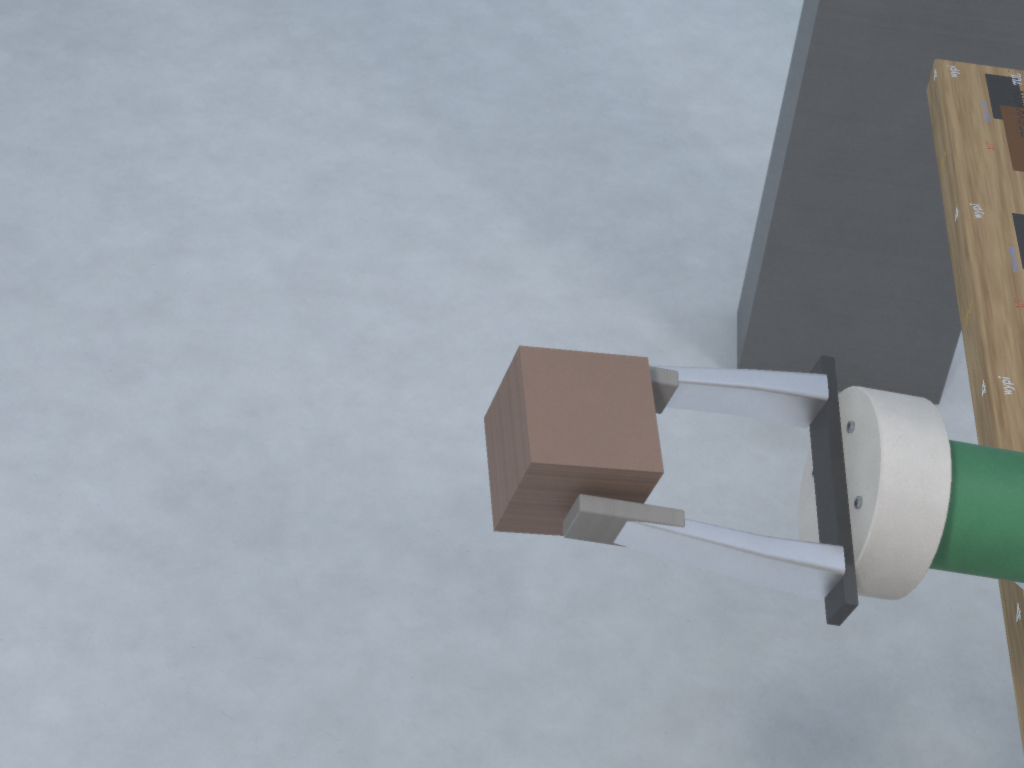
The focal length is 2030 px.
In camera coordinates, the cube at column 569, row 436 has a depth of 73cm.
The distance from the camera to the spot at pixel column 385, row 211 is 267cm.
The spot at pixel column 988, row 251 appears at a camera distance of 131cm.
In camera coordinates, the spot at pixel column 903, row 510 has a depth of 75cm.
